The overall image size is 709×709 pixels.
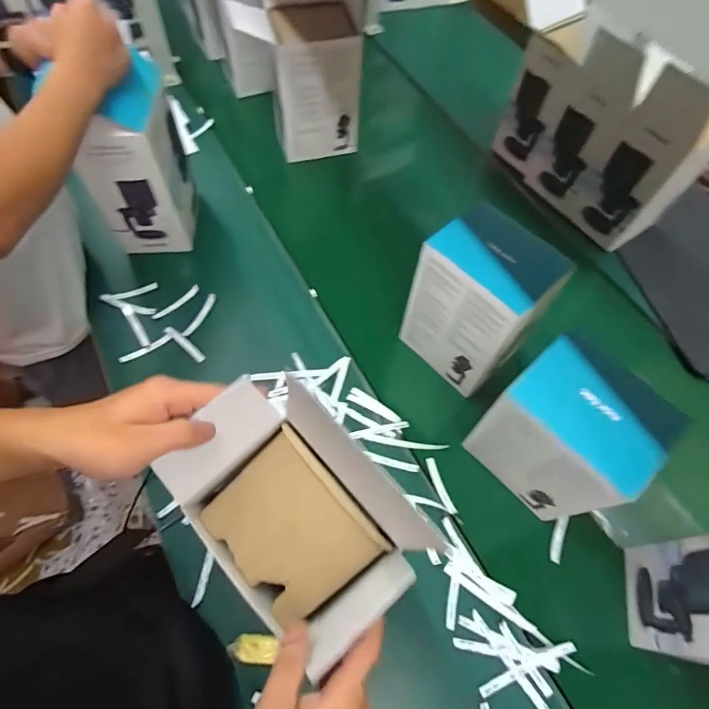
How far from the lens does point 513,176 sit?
1.00 m

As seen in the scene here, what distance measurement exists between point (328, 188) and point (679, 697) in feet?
3.75

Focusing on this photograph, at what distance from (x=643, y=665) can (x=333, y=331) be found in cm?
79.6

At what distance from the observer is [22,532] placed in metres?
1.17

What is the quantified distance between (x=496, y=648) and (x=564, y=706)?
8.9 centimetres

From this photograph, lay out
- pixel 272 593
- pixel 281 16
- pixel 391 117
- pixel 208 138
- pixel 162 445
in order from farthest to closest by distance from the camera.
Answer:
pixel 391 117 > pixel 208 138 > pixel 281 16 > pixel 272 593 > pixel 162 445

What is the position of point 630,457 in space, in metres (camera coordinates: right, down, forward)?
(0.262, 0.098, 0.429)

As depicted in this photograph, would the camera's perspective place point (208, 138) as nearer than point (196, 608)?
No

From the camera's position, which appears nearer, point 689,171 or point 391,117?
point 689,171

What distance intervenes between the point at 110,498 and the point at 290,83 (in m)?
1.20

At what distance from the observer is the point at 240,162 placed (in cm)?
102.4

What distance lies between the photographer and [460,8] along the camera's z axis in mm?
1293

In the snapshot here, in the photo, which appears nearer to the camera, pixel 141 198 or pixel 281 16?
pixel 141 198

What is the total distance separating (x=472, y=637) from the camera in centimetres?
55.0

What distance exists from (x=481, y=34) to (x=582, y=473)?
134.8cm

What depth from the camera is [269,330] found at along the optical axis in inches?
31.32

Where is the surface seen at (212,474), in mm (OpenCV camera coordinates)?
(-120, 101, 381)

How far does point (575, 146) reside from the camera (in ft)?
2.68

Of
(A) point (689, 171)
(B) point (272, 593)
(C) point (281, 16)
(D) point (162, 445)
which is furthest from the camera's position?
(C) point (281, 16)

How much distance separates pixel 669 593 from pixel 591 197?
655 millimetres

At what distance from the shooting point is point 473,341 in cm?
61.1

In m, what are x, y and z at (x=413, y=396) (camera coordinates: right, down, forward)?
(0.110, 0.079, 0.839)

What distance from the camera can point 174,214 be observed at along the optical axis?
2.443 feet
